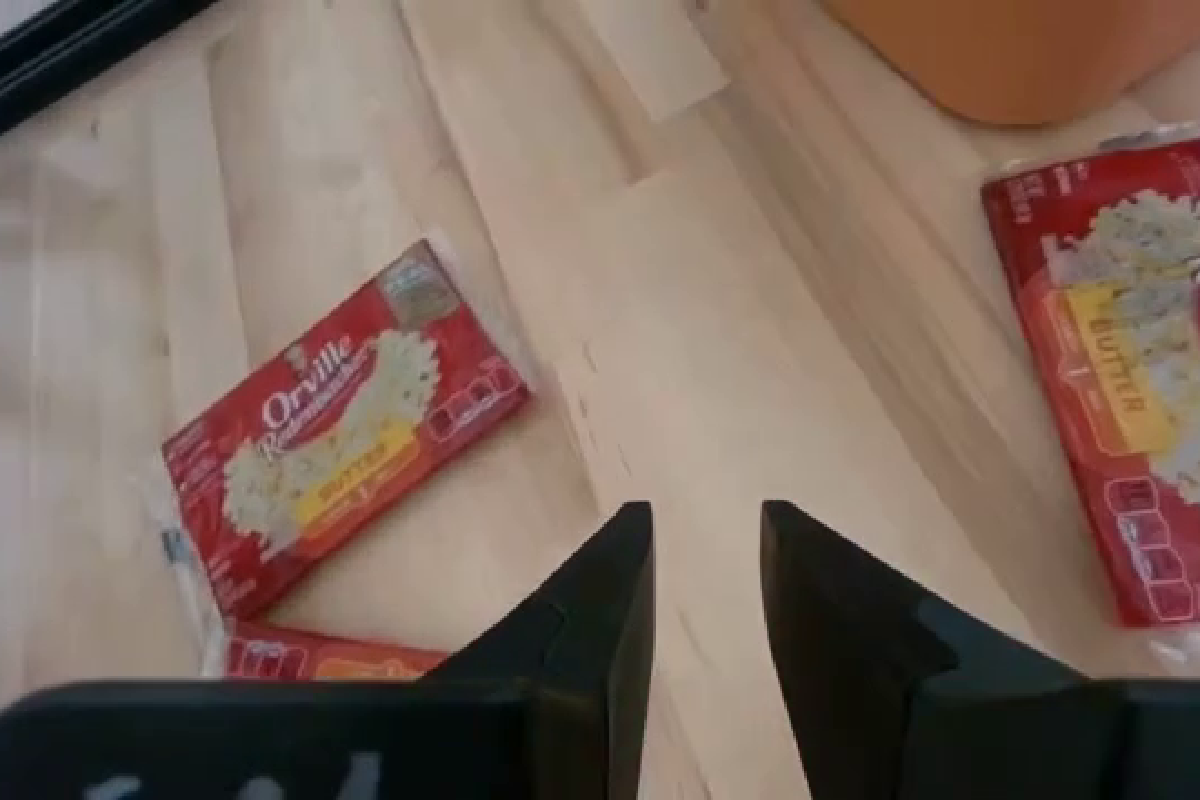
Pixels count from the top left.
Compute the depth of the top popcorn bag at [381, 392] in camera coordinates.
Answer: 30.7 centimeters.
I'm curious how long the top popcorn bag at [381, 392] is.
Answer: 16.2 centimeters.
